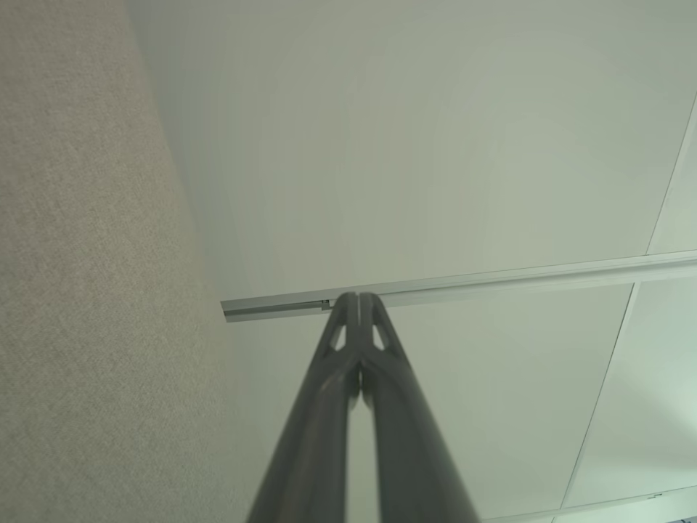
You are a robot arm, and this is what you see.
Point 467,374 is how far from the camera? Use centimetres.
95.0

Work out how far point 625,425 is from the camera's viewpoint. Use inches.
43.4

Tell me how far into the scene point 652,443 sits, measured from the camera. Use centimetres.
115.5

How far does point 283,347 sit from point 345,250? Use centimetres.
30.0

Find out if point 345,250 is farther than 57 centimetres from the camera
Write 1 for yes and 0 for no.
1

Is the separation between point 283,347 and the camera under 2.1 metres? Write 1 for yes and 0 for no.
1

